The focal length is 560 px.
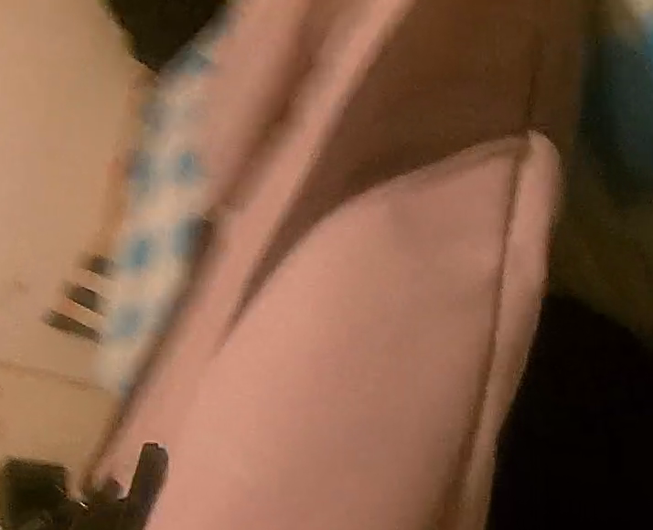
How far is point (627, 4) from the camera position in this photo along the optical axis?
168 mm

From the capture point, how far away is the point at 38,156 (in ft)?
3.401

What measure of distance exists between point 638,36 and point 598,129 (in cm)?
3.8

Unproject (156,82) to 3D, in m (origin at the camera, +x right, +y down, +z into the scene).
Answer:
(-0.334, -0.381, 1.077)

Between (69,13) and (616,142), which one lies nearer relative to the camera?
(616,142)

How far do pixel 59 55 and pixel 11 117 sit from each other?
0.192 metres

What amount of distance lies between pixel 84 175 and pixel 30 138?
0.486 feet

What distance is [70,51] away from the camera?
1.121 m

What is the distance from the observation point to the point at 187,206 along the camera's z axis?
76.4 centimetres

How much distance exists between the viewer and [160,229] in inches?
30.69

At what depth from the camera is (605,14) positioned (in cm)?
17.6

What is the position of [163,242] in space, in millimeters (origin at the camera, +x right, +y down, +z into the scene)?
(-226, -33, 764)

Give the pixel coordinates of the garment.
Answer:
(319, 445)

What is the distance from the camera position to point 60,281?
995 mm

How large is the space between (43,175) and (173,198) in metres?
0.435

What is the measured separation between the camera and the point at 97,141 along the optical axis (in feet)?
3.604
